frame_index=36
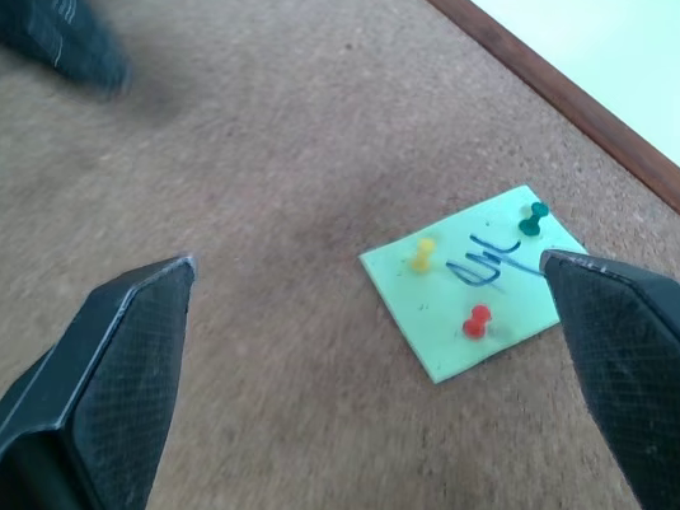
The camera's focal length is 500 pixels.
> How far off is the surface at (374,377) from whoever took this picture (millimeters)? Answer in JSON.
{"result_mm": 162}
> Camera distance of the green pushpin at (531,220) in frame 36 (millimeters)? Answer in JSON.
{"result_mm": 189}
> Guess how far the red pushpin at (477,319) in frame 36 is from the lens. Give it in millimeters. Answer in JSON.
{"result_mm": 170}
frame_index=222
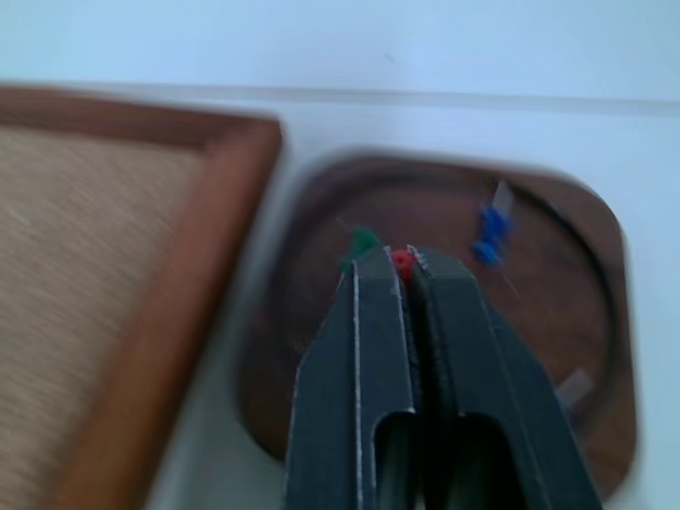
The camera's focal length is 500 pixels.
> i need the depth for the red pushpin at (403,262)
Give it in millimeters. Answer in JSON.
{"result_mm": 83}
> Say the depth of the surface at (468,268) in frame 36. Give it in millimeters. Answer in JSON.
{"result_mm": 182}
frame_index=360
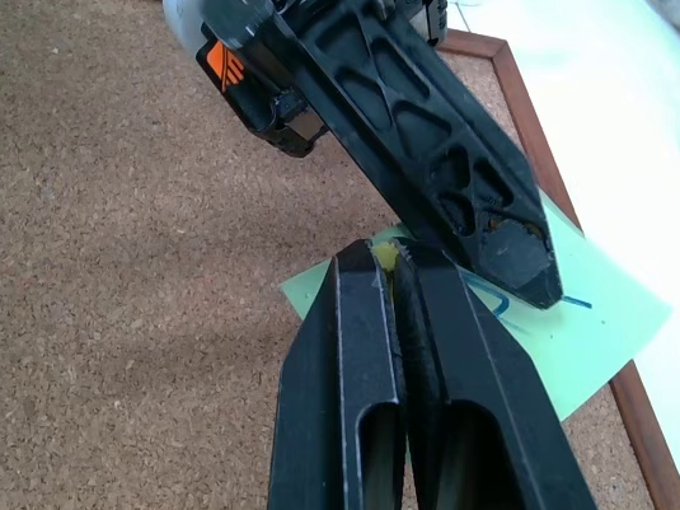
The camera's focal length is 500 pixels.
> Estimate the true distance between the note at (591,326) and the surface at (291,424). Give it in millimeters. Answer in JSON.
{"result_mm": 92}
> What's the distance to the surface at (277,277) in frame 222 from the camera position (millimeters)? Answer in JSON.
{"result_mm": 142}
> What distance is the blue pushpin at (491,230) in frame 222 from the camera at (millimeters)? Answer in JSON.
{"result_mm": 149}
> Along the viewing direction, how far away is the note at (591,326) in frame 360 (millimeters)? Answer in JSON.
{"result_mm": 123}
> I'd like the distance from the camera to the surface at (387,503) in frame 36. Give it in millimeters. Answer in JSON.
{"result_mm": 144}
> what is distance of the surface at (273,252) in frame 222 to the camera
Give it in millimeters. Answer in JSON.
{"result_mm": 151}
